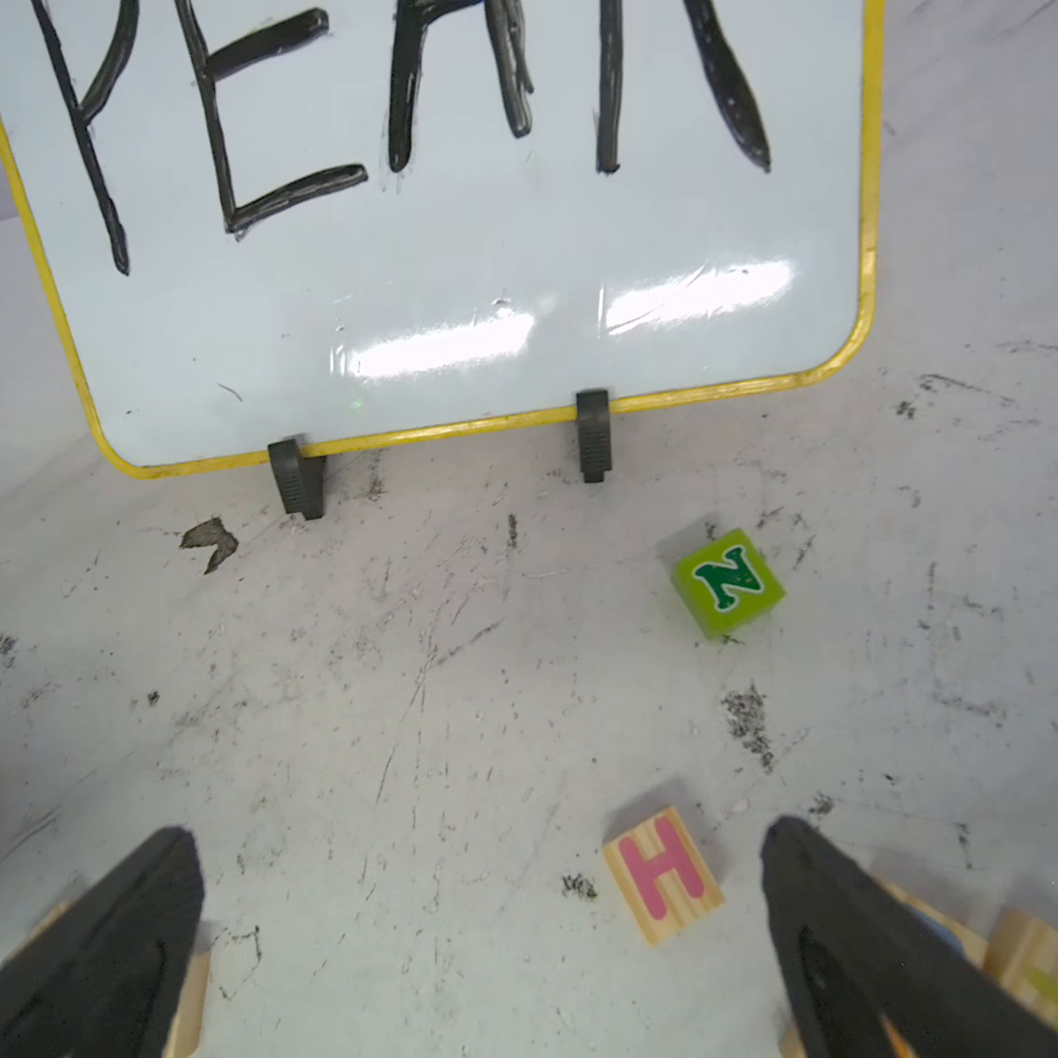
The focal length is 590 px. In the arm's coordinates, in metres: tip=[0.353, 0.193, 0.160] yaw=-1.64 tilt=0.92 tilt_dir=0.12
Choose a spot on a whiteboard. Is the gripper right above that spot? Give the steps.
Whiteboard: pixel (510, 255)
Going straight down, the gripper lands at: (565, 831)
Gap right in the picture ≈ -0.004 m
Gap up in the picture ≈ 0.196 m
Picture right, in the arm's axes = (cos(yaw), sin(yaw)) = (cos(-1.64), sin(-1.64)) = (-0.069, -0.998)
Picture up, in the arm's axes = (-sin(yaw), cos(yaw)) = (0.998, -0.069)
Move = gap right × picture right + gap up × picture up = -0.004 × (-0.069, -0.998) + 0.196 × (0.998, -0.069) = (0.196, -0.010) m
New position = tip + move = (0.353, 0.193) + (0.196, -0.010) = (0.549, 0.183) m
Distance to move = √(0.196² + (-0.010)²) = 0.196 m
Lined up (within 0.02 m)? 0.196 ≥ 0.02, so no
